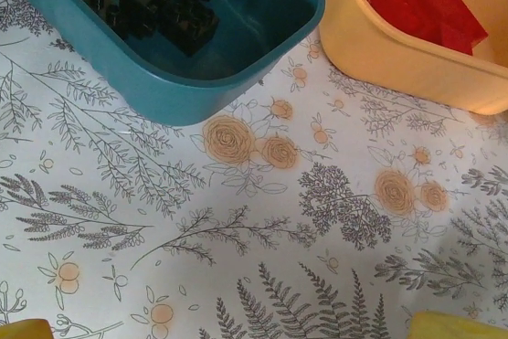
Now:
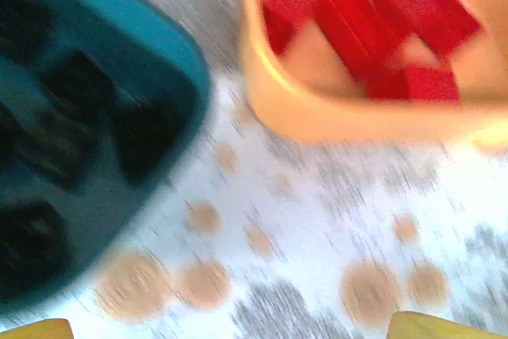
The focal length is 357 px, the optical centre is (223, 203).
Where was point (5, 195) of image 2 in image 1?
[146, 55]
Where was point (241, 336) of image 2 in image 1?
[304, 194]
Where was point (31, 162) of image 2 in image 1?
[173, 33]
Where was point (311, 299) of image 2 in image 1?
[353, 183]
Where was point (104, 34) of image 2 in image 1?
out of view
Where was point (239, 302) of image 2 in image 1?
[304, 172]
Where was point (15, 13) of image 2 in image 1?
out of view
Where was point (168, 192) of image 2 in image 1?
[259, 86]
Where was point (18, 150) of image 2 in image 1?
[163, 24]
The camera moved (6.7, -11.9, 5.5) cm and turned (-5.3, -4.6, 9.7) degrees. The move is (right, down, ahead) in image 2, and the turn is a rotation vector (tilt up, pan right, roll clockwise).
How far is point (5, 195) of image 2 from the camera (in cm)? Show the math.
In image 1: (146, 55)
Lens distortion: small
With the camera's turn undone = (146, 55) rotated by (5.3, 4.6, -9.7) degrees = (146, 31)
Shift in y = 31 − 195 = -164 px
Pixels from centre = 31 − 203 = -172 px
Depth = (focal length × move down − pixels from centre × move ahead) ÷ shift = (357 × (-11.9) − (-172) × 5.5) ÷ (-164) = (-4248.3 − (-946)) ÷ (-164) = -3302.3 ÷ (-164) = 20.1 cm
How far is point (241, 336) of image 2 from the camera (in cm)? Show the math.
In image 1: (304, 194)
Lens distortion: small
With the camera's turn undone = (304, 194) rotated by (5.3, 4.6, -9.7) degrees = (330, 144)
Shift in y = 144 − 336 = -192 px
Pixels from centre = 144 − 203 = -59 px
Depth = (focal length × move down − pixels from centre × move ahead) ÷ shift = (357 × (-11.9) − (-59) × 5.5) ÷ (-192) = (-4248.3 − (-324.5)) ÷ (-192) = -3923.8 ÷ (-192) = 20.4 cm
